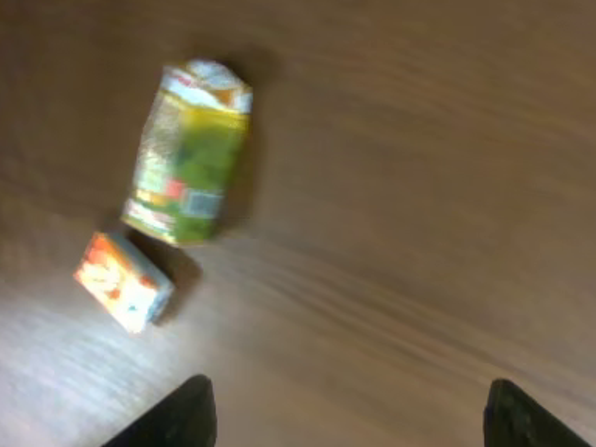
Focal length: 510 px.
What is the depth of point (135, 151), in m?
0.442
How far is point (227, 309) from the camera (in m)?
0.412
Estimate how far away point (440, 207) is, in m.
0.349
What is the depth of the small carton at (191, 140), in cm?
38.3
